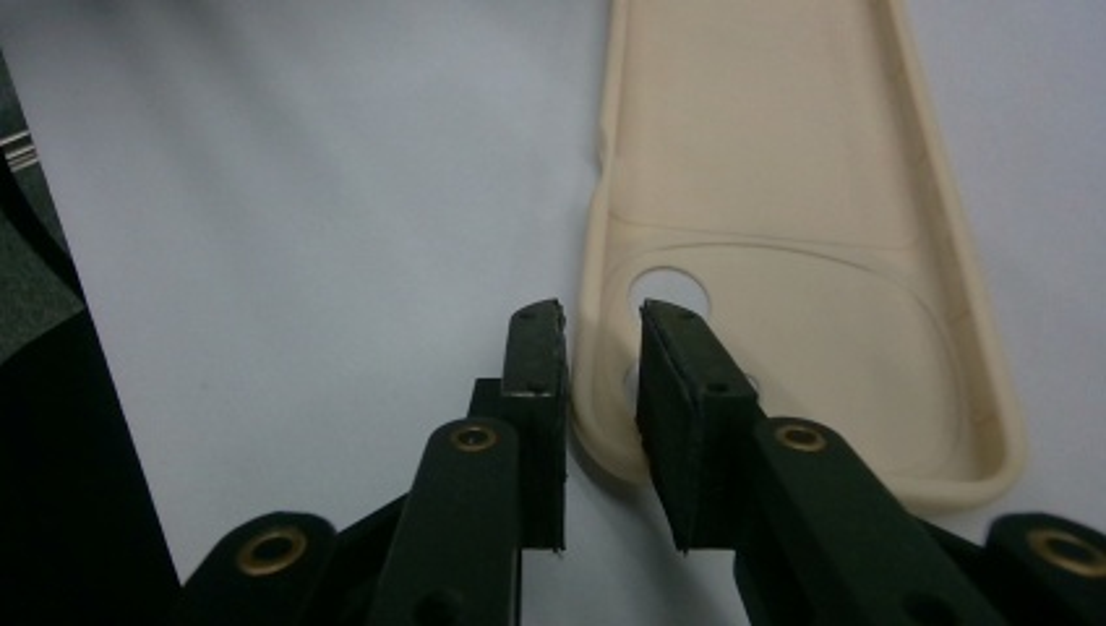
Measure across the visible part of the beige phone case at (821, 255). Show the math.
Physical size ≈ 7.5 cm
Edge pixels: (588, 255), (971, 255)
Apparent size = 971 − 588 = 383 px
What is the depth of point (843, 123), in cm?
14.2
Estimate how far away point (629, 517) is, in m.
0.090
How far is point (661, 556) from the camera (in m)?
0.087
